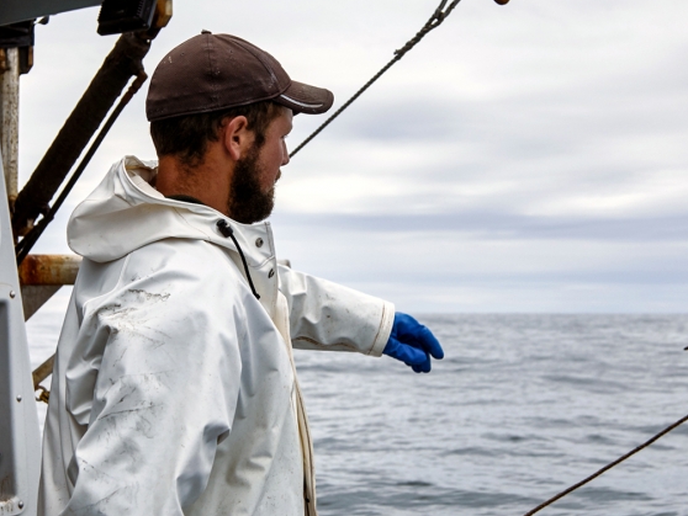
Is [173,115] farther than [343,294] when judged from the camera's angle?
No

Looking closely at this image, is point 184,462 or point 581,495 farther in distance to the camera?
point 581,495

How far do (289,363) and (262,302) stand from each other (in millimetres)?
150

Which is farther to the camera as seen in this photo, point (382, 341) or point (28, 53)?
point (28, 53)

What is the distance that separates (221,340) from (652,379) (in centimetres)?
3629

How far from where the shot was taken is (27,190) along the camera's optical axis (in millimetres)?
4544

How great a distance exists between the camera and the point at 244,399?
2.12 m

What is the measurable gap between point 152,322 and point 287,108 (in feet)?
2.41

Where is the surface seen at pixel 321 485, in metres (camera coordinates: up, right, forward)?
(-3.54, -0.35, 15.42)

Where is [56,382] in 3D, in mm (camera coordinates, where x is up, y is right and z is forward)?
(-281, -651, 2239)

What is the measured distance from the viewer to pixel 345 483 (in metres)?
15.7

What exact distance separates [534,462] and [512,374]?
70.3ft

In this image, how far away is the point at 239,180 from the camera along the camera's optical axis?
7.64 feet

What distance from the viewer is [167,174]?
234 centimetres

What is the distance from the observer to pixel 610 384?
34433 millimetres

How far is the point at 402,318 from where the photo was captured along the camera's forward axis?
307 centimetres

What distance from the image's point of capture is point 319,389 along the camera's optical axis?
111ft

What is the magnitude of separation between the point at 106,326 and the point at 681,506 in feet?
42.5

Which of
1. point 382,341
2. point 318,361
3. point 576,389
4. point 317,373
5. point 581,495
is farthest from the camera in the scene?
point 318,361

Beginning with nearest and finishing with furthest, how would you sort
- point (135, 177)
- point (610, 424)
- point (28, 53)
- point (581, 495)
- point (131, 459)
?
point (131, 459), point (135, 177), point (28, 53), point (581, 495), point (610, 424)

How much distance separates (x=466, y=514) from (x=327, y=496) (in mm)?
2097

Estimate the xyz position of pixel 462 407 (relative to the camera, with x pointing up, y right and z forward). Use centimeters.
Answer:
(-440, 351, 2927)

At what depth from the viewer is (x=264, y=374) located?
2137 mm
